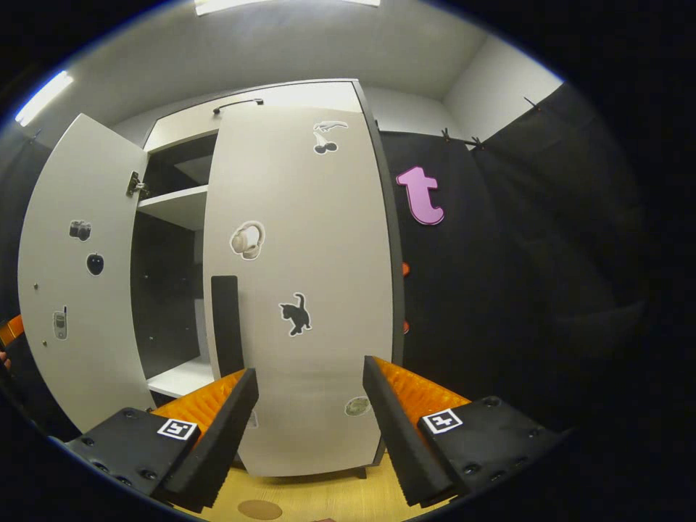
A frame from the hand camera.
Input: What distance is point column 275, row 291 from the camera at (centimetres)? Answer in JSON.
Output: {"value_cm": 31.5}
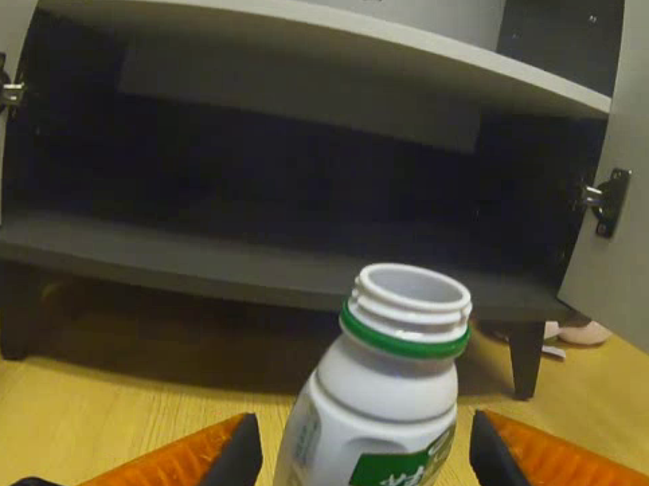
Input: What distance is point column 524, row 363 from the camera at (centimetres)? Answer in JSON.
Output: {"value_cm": 36.5}
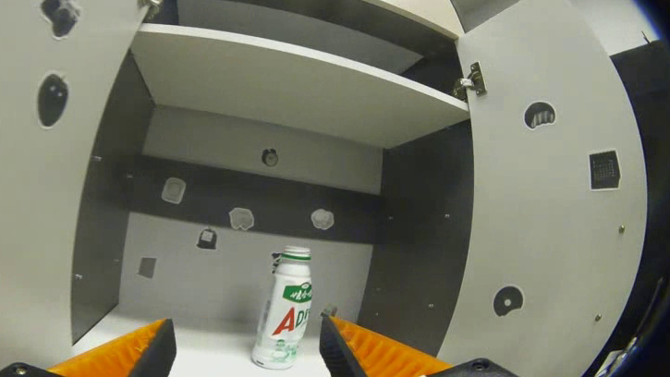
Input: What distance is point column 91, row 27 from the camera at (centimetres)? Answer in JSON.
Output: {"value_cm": 13.3}
